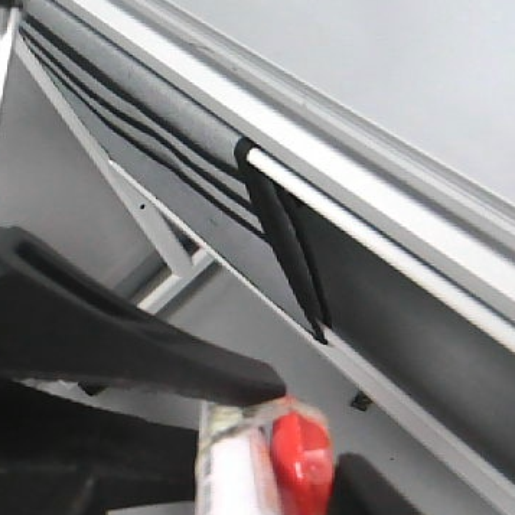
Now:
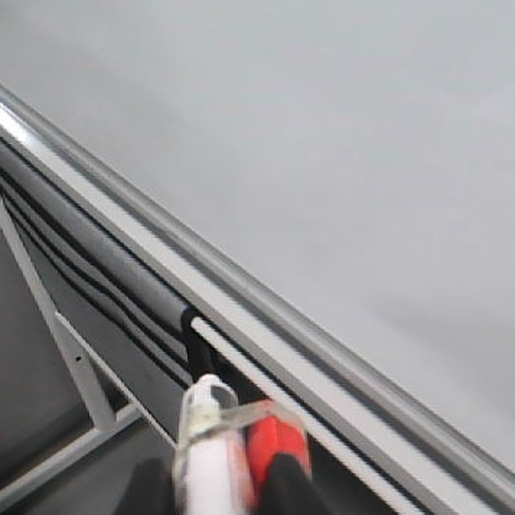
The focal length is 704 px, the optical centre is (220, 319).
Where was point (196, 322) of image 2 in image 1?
[253, 155]
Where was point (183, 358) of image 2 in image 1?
[246, 198]
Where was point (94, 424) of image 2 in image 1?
[172, 271]
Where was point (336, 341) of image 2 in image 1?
[424, 157]
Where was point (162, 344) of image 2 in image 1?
[220, 185]
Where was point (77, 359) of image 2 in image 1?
[141, 208]
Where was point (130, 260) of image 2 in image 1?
[168, 90]
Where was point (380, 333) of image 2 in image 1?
[484, 140]
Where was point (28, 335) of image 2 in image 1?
[86, 189]
